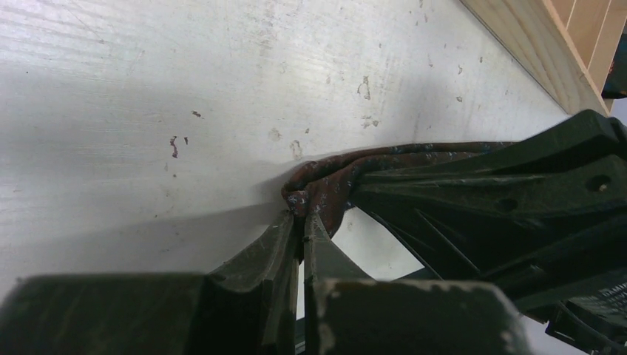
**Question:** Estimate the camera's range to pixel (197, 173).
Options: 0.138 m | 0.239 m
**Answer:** 0.138 m

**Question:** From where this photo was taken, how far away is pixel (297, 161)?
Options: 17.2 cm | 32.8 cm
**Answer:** 17.2 cm

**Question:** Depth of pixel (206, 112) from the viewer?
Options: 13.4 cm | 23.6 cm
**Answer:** 13.4 cm

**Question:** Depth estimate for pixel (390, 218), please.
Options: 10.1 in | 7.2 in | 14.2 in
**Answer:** 7.2 in

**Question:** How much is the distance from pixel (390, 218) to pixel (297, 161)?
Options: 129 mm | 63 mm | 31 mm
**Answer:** 63 mm

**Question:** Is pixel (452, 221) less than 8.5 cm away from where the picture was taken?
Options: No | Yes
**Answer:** No

